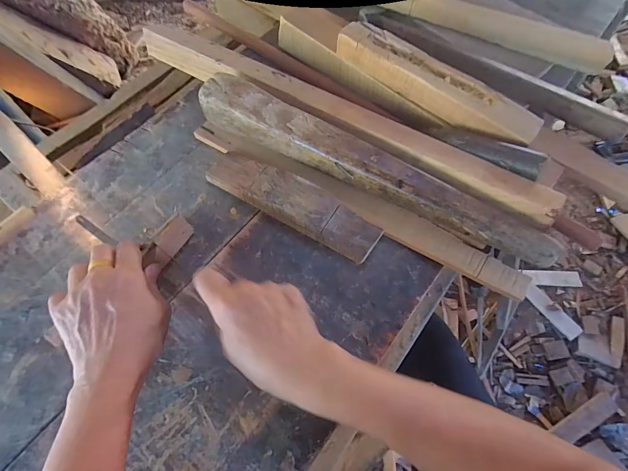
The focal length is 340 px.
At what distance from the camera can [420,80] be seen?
1.295 ft

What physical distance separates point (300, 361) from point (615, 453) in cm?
104.4

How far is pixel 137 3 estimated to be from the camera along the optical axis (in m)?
2.101

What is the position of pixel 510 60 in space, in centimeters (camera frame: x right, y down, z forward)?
(27.9, -24.8, 48.5)

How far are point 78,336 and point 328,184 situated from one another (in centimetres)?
27.6

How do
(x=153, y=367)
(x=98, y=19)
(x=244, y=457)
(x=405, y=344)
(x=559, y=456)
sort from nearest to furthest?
(x=559, y=456) < (x=244, y=457) < (x=153, y=367) < (x=405, y=344) < (x=98, y=19)

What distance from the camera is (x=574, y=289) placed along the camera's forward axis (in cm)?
103.4

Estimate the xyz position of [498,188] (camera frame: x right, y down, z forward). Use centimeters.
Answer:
(18.4, -4.7, 34.1)

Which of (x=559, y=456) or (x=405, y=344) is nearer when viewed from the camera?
(x=559, y=456)

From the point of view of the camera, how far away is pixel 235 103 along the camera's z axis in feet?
1.273

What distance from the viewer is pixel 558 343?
96.4 cm

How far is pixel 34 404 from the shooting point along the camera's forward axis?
1.034 ft

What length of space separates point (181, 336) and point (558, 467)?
0.318 meters

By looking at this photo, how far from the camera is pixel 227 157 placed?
0.415 metres

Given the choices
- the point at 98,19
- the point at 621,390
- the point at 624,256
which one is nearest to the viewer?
the point at 621,390

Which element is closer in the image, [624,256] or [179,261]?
[179,261]

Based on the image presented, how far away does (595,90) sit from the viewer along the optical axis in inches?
59.05

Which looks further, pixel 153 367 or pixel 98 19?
pixel 98 19

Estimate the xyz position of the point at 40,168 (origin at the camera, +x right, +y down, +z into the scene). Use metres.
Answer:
(-0.360, -0.087, 0.448)

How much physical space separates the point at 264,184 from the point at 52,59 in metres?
1.387

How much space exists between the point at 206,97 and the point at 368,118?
19.0cm

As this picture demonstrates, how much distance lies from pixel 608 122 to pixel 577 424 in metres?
0.824

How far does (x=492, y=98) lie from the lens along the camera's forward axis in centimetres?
39.1
